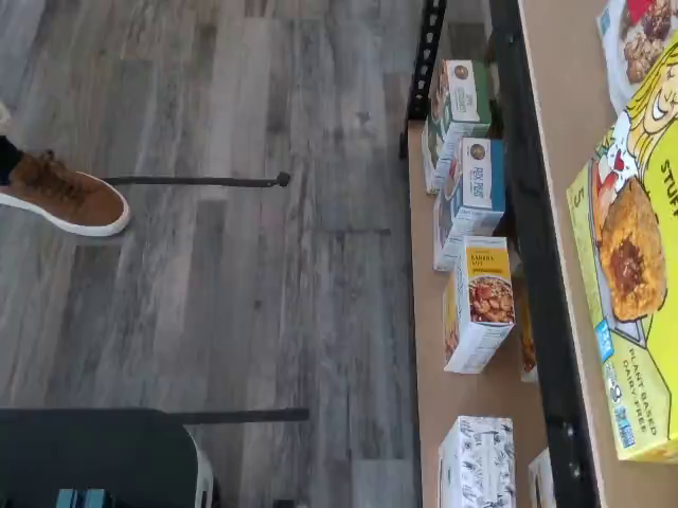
The surface at (488, 467) and the shoe located at (64, 196): distance? Report lengths in metres. No need to be exact. Leave out the unit. -> 0.85
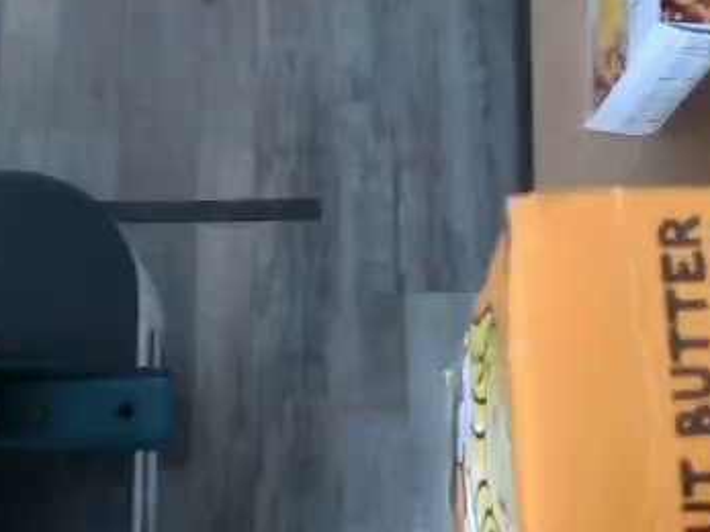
The surface at (78, 25) and the surface at (328, 346): distance? Report lengths in metres. No need to be exact. Leave out the unit. -> 0.35
